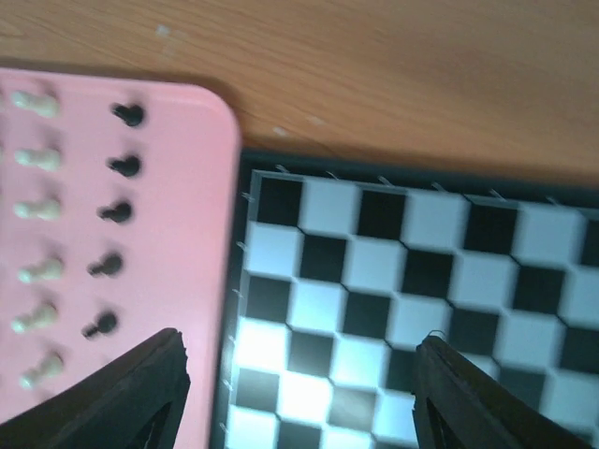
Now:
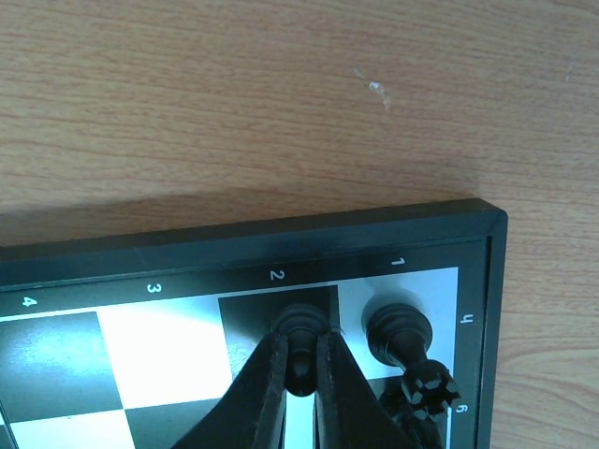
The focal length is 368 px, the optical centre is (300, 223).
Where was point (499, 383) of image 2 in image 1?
out of view
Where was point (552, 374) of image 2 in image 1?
out of view
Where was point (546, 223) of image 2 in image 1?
out of view
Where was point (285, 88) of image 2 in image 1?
out of view
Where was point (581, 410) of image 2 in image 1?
out of view
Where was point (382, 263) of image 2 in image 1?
out of view
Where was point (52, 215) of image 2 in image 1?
[494, 165]
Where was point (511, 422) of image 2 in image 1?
out of view
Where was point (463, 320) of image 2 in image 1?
out of view
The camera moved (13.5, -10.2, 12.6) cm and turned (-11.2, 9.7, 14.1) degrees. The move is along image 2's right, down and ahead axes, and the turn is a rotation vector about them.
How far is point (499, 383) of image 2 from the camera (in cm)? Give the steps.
Match in image 1: out of view, so can't triangulate
Estimated depth ≈ 13.2 cm
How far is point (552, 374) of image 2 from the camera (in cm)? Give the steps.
Match in image 1: out of view, so can't triangulate
Estimated depth ≈ 13.2 cm
